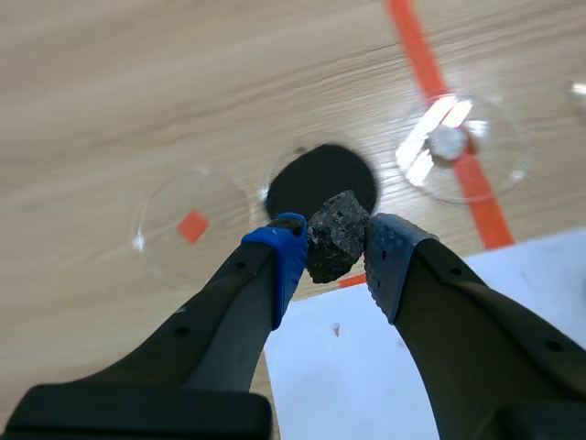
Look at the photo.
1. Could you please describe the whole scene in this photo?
A black gripper with blue on its fingertips is above a pale wood-grain surface, with a dark, rough lump between its fingertips. Below it are clear round dishes, one with a black round area, one with a small red-orange square and one with a small silvery object. A red-orange strip and a white sheet are also on the surface.
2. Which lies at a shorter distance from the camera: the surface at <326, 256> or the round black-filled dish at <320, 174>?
That would be the surface at <326, 256>.
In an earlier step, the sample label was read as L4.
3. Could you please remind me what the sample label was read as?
L4
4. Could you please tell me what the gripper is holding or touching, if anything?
The gripper is holding a dark grey, rough-looking lump between its fingertips.
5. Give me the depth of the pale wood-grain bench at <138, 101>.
Around 305 mm.
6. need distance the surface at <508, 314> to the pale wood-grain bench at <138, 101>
Looks like 316 mm.
